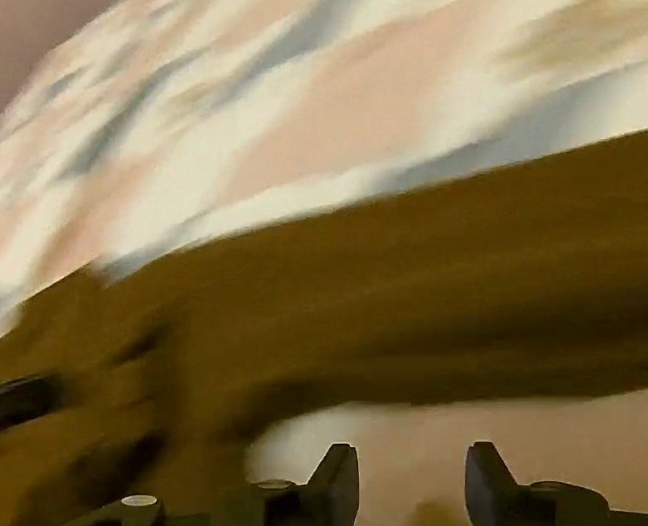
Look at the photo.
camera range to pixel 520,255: 21.0 centimeters.
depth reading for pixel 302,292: 27.4 centimeters.
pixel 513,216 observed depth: 23.0 centimeters.
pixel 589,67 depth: 26.5 centimeters.
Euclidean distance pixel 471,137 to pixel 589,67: 6.7 centimeters.
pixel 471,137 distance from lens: 28.9 centimeters.
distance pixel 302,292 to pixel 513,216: 9.8 centimeters.
